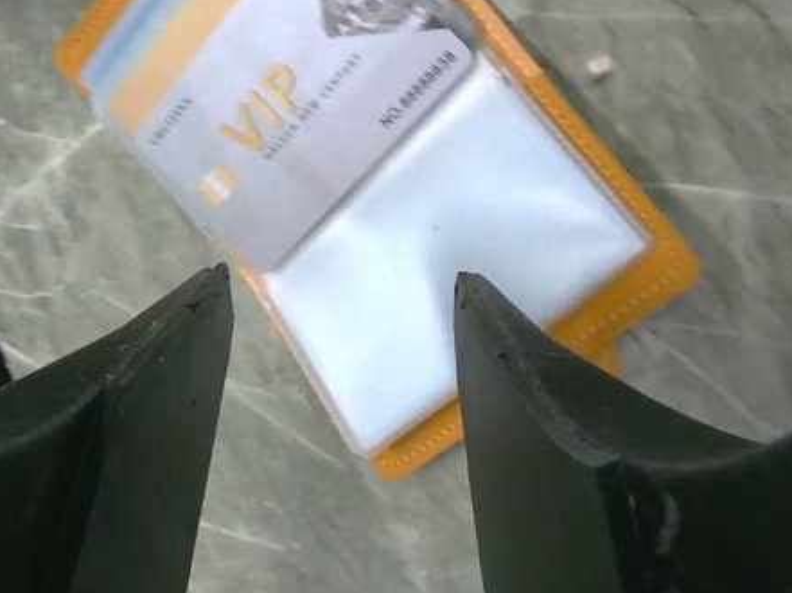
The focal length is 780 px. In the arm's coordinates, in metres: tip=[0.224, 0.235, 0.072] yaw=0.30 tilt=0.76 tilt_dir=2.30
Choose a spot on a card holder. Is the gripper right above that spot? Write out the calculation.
Card holder: at (308, 72)
Where the gripper would land: (422, 228)
Error right in the image ≈ -0.030 m
Error up in the image ≈ 0.039 m
Image right, in the arm's axes = (cos(yaw), sin(yaw)) = (cos(0.30), sin(0.30)) = (0.955, 0.296)
Image up, in the arm's axes = (-sin(yaw), cos(yaw)) = (-0.296, 0.955)
Move = error right × image right + error up × image up = -0.030 × (0.955, 0.296) + 0.039 × (-0.296, 0.955) = (-0.040, 0.028) m
New position = tip + move = (0.224, 0.235) + (-0.040, 0.028) = (0.184, 0.263) m
Distance to move = √((-0.040)² + 0.028²) = 0.049 m
Lined up (within 0.02 m)? 0.049 ≥ 0.02, so no
